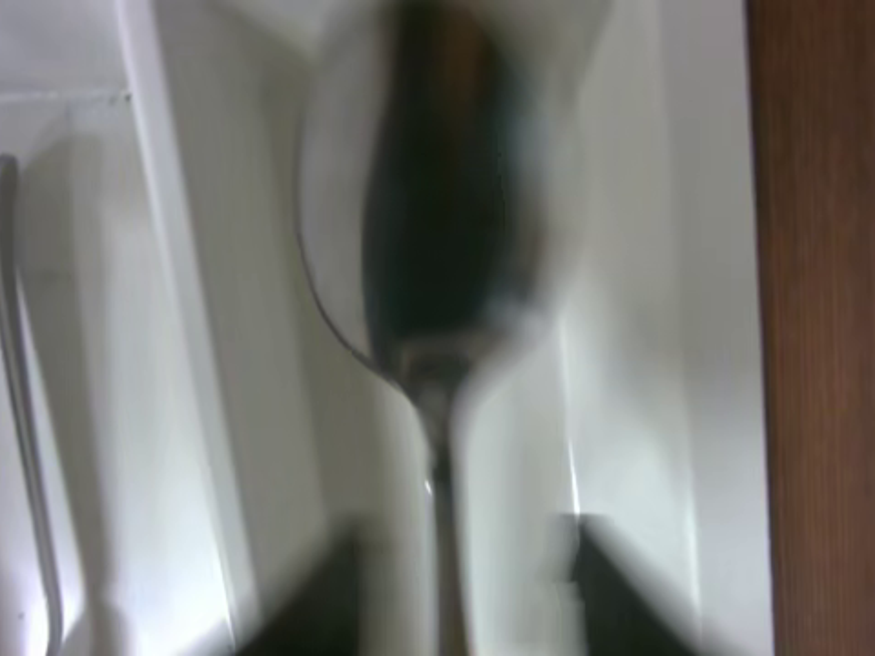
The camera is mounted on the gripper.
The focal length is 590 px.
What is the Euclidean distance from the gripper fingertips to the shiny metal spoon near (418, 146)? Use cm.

About 6.1 cm.

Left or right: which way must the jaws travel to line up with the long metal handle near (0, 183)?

Confirmed: left.

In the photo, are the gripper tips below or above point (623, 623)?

The gripper tips appear above point (623, 623) in the photo.

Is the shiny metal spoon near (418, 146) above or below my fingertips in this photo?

The shiny metal spoon near (418, 146) appears above the fingertips in the photo.

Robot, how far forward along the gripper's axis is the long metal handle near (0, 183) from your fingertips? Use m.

Still 0.073 m.

